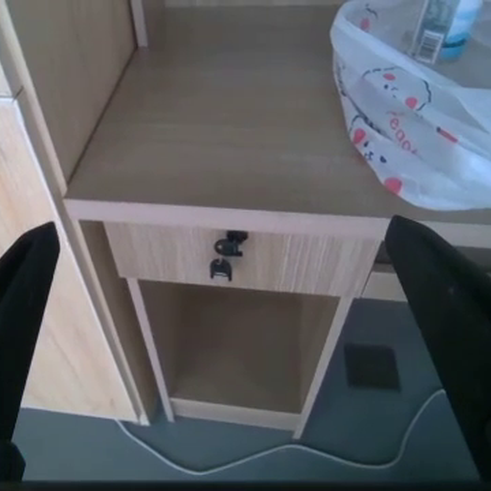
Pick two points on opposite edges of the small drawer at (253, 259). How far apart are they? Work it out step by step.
True span ≈ 28.8 cm
Edge pixels: (112, 250), (370, 268)
Span in pixels = sqrt((370 - 112)^2 + (268 - 250)^2) = 259 px
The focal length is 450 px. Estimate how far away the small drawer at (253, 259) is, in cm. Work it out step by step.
Depth = focal length * true span / span in pixels = 450 * 28.8 / 259 = 50.0 cm
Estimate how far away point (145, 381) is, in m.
0.854
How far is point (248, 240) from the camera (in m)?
0.471
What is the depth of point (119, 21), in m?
0.569
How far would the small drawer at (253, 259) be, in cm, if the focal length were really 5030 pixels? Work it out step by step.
Depth = focal length * true span / span in pixels = 5030 * 28.8 / 259 = 559.3 cm
